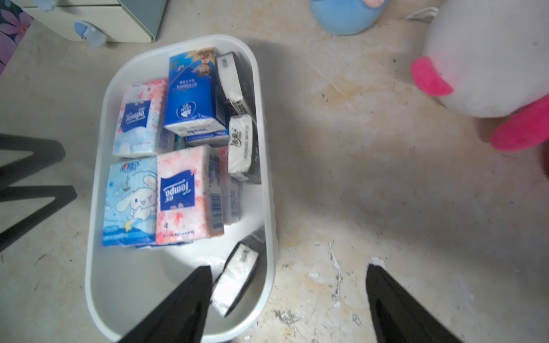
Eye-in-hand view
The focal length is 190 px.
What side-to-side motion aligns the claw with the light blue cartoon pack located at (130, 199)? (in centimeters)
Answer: Left: 13.4 cm.
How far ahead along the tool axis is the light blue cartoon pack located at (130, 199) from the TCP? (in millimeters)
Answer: About 77 mm.
